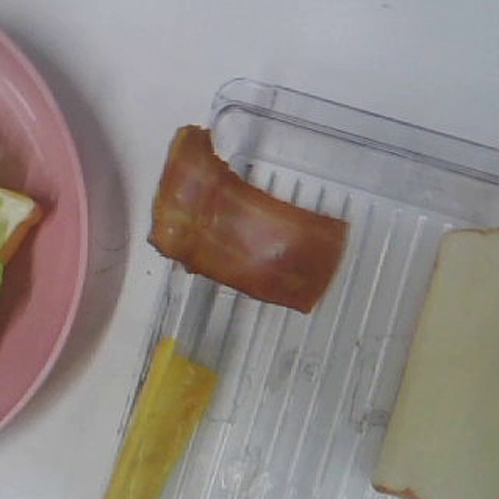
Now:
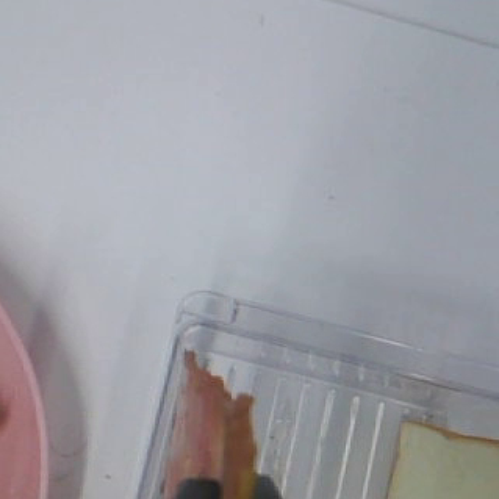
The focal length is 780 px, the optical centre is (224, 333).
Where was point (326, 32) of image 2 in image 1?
out of view
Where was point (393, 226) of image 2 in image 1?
[450, 36]
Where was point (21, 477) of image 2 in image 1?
[65, 264]
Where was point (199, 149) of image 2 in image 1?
out of view
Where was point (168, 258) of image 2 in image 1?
[216, 62]
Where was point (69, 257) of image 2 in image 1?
[120, 57]
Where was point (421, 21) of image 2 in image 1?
out of view
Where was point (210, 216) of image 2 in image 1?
[261, 21]
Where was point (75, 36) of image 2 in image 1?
out of view
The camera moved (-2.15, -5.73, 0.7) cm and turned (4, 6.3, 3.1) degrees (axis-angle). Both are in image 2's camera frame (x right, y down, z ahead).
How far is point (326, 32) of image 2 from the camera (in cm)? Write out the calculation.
Match in image 1: out of view, so can't triangulate
Estimated depth ≈ 33.6 cm
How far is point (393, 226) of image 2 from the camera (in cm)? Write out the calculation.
Match in image 1: (450, 36)
Lens distortion: small
Without the rotation = (450, 36) rotated by (-4, -6.3, -3.1) degrees = (341, 94)
Parallax in y = 94 - 226 = -132 px
Pixels from centre = 94 - 333 = -239 px
Depth = (focal length · move down - pixels from centre · move ahead) / parallax = (780 · (-5.73) - (-239) · 0.7) / (-132) = (-4469.4 - (-167.3)) / (-132) = -4302.1 / (-132) = 32.6 cm
